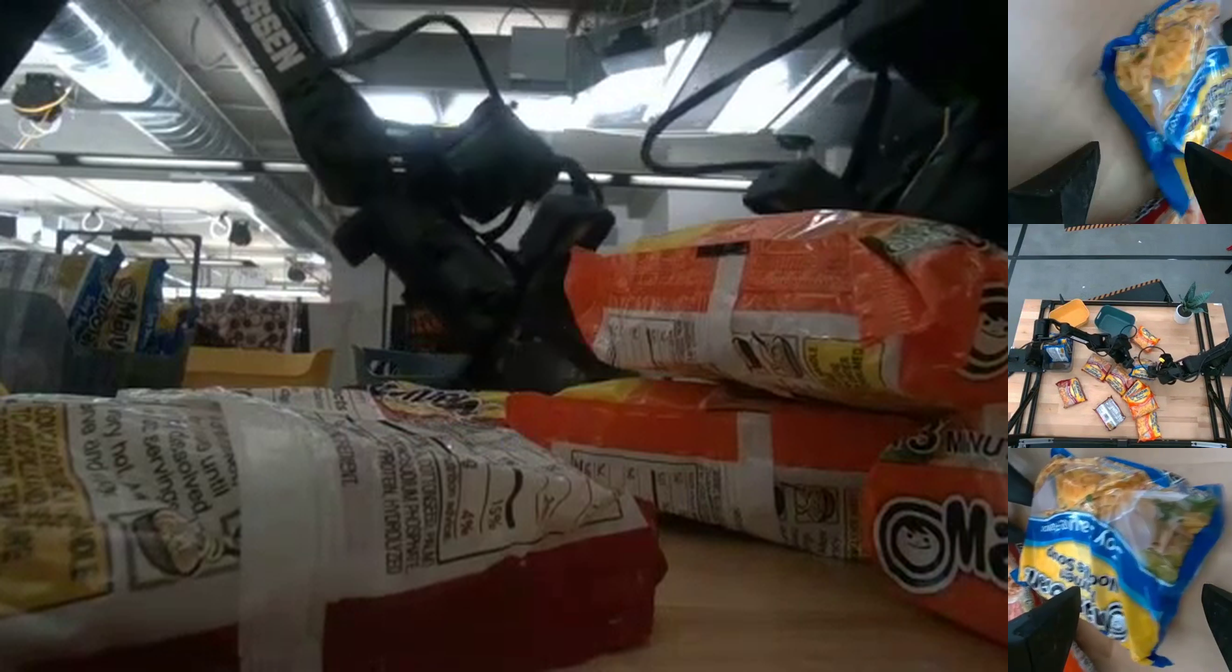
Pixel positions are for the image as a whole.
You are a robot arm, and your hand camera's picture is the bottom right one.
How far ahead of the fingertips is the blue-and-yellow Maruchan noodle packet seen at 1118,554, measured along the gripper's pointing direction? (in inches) roughly 0.2 inches
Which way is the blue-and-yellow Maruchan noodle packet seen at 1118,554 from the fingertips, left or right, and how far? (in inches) left: 0.5 inches
